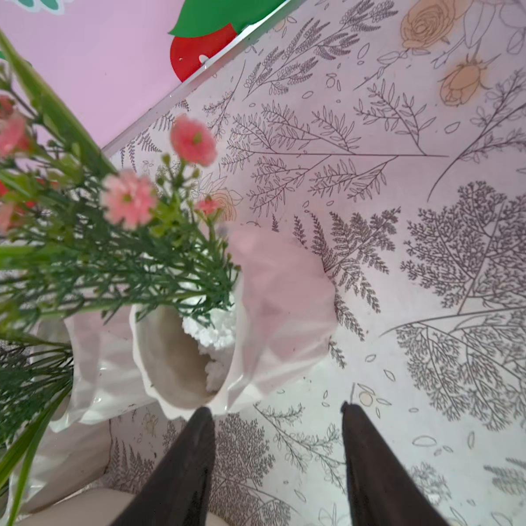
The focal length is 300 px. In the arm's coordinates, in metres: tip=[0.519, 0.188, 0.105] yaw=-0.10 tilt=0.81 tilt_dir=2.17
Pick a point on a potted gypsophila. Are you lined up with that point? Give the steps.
Potted gypsophila: pixel (257, 291)
Where the gripper would land if lowered straight down: (365, 372)
Error right in the picture ≈ -0.020 m
Error up in the picture ≈ 0.040 m
Picture right, in the arm's axes = (cos(yaw), sin(yaw)) = (cos(-0.10), sin(-0.10)) = (0.995, -0.100)
Picture up, in the arm's axes = (-sin(yaw), cos(yaw)) = (0.100, 0.995)
Move = error right × picture right + error up × picture up = -0.020 × (0.995, -0.100) + 0.040 × (0.100, 0.995) = (-0.016, 0.042) m
Target = tip + move = (0.519, 0.188) + (-0.016, 0.042) = (0.503, 0.230) m
Distance to move = √((-0.016)² + 0.042²) = 0.045 m
Lined up (within 0.02 m)? 0.045 ≥ 0.02, so no
